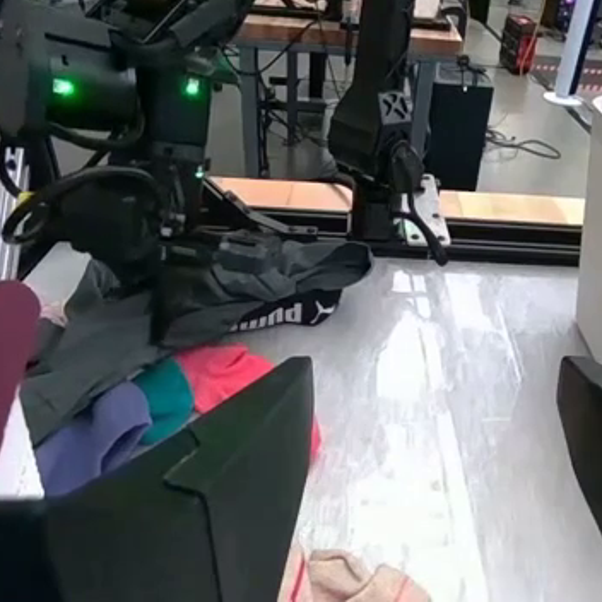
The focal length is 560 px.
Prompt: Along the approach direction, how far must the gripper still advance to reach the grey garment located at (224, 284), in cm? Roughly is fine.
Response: 33 centimetres

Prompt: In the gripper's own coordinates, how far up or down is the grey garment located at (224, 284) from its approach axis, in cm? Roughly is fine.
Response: 10 centimetres down

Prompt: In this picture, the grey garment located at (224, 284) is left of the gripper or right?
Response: left

